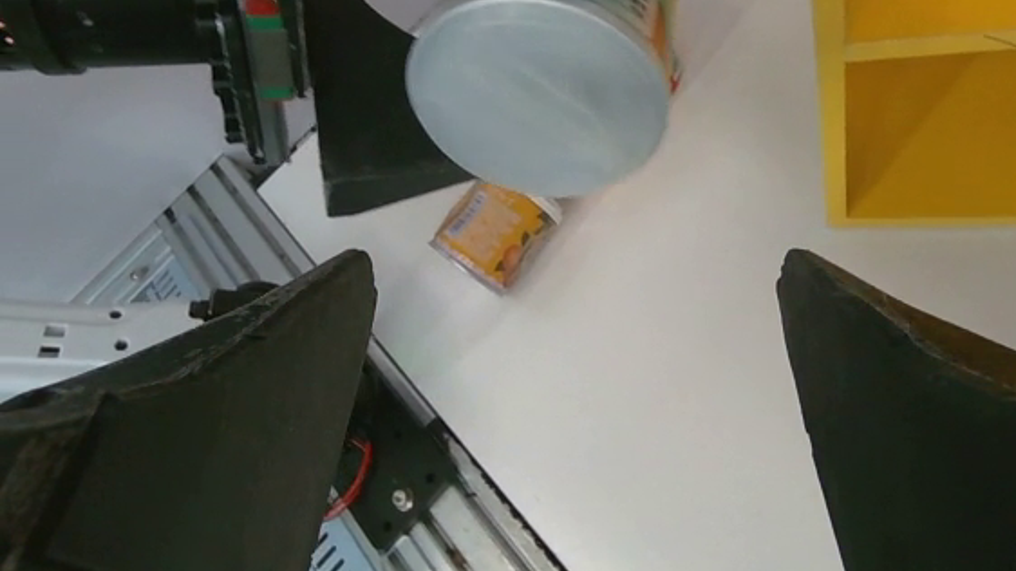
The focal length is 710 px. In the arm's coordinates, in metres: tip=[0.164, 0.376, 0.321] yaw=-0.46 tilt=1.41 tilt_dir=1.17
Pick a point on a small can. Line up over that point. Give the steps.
Small can: pixel (496, 230)
Going straight down, the gripper lands at: (750, 460)
Offset right in the picture ≈ -0.143 m
Offset up in the picture ≈ 0.145 m
Picture right, in the arm's axes = (cos(yaw), sin(yaw)) = (cos(-0.46), sin(-0.46)) = (0.896, -0.444)
Picture up, in the arm's axes = (-sin(yaw), cos(yaw)) = (0.444, 0.896)
Move = offset right × picture right + offset up × picture up = -0.143 × (0.896, -0.444) + 0.145 × (0.444, 0.896) = (-0.064, 0.193) m
New position = tip + move = (0.164, 0.376) + (-0.064, 0.193) = (0.100, 0.569) m
Length of the move = √((-0.064)² + 0.193²) = 0.203 m
Lined up to begin with (within 0.02 m)? 0.203 ≥ 0.02, so no
